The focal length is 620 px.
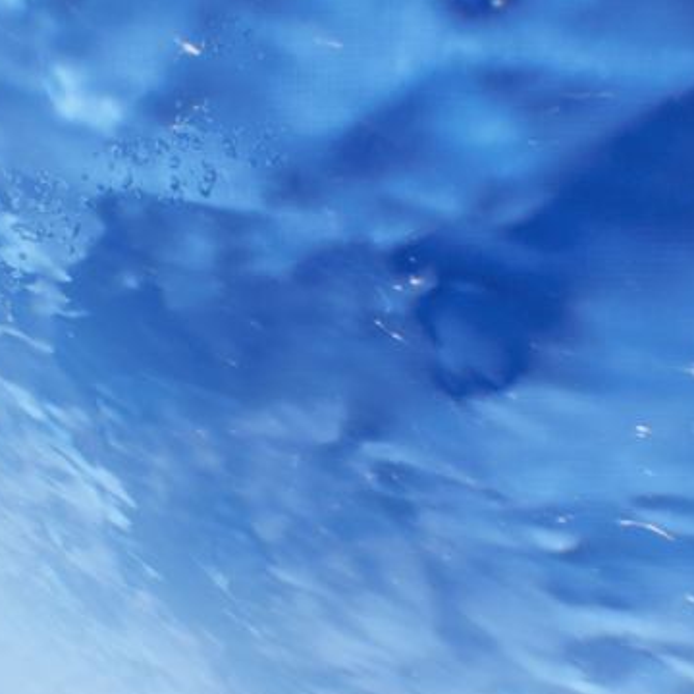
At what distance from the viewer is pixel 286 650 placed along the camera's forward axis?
703 inches

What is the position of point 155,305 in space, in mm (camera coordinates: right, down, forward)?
(-3606, -764, 11057)

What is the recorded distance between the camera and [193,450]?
13502 mm

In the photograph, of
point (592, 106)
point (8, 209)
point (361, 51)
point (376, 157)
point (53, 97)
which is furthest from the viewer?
point (8, 209)

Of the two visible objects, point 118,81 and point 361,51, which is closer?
point 361,51

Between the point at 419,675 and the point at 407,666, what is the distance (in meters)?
0.35

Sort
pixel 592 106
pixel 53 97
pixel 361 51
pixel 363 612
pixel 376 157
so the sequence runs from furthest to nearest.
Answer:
pixel 363 612 → pixel 53 97 → pixel 376 157 → pixel 361 51 → pixel 592 106

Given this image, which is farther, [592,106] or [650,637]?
[650,637]

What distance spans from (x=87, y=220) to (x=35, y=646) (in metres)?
41.0

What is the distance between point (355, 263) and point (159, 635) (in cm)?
2084

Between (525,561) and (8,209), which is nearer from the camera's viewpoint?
(525,561)

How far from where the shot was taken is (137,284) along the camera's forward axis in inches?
430

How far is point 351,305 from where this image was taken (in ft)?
29.6

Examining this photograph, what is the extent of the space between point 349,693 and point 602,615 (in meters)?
9.67

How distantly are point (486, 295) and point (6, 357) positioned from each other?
42.5 ft

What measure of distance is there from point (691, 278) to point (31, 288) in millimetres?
11820

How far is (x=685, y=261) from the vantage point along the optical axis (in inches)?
269

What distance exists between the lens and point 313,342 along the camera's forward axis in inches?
386

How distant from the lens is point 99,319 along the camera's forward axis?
12149 millimetres

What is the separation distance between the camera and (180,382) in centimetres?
1217

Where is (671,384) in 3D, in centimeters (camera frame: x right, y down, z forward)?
(359, 45, 769)

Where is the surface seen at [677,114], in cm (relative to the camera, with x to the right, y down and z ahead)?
(286, -205, 612)

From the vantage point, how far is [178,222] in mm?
9558
